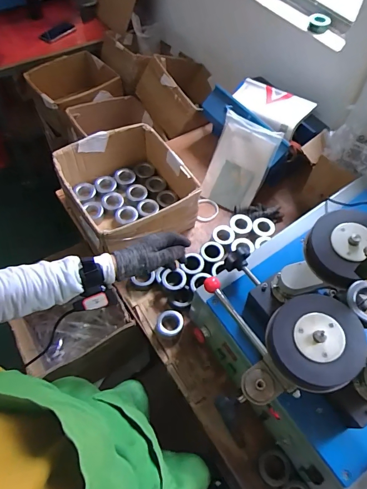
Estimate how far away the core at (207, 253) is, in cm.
99.7
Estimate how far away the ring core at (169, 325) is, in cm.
91.9
